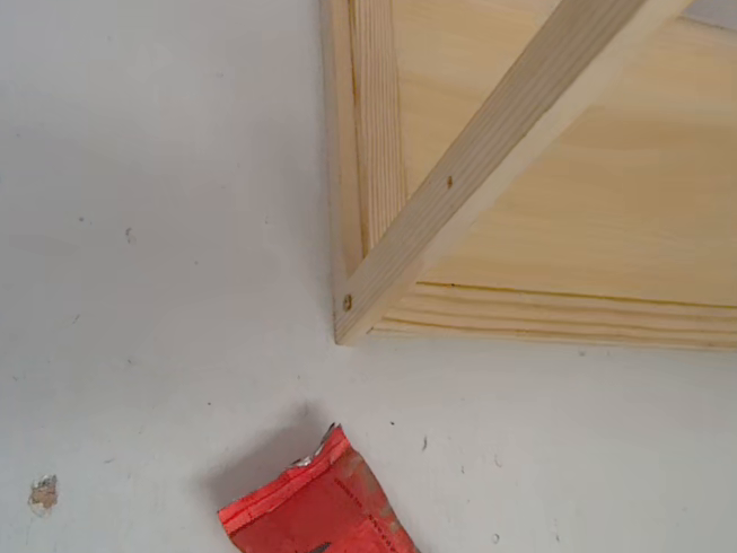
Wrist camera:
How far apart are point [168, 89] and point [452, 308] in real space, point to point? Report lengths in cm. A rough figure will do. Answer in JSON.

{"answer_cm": 15}

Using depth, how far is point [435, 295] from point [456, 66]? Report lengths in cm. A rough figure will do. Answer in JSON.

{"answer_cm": 12}

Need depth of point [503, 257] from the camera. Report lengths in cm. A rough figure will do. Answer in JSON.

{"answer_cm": 34}

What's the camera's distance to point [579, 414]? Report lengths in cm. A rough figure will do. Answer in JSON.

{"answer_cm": 35}

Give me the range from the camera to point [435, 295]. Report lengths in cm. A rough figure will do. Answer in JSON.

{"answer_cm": 32}

